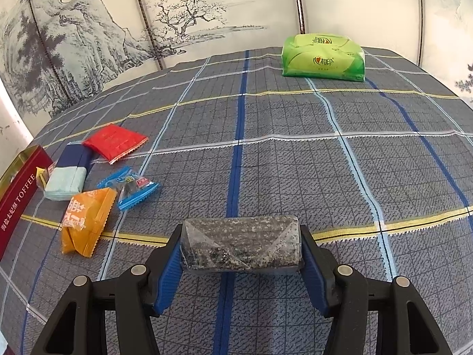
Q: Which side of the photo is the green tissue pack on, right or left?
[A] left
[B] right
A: [B]
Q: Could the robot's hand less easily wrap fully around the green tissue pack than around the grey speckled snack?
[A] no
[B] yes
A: [B]
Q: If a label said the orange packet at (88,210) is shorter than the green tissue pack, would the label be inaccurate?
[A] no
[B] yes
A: [A]
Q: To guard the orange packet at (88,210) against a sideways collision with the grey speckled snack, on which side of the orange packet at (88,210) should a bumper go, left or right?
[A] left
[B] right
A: [B]
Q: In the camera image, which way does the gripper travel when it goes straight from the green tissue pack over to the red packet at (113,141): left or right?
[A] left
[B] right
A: [A]
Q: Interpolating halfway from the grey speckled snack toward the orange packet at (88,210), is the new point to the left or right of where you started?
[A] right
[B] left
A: [B]
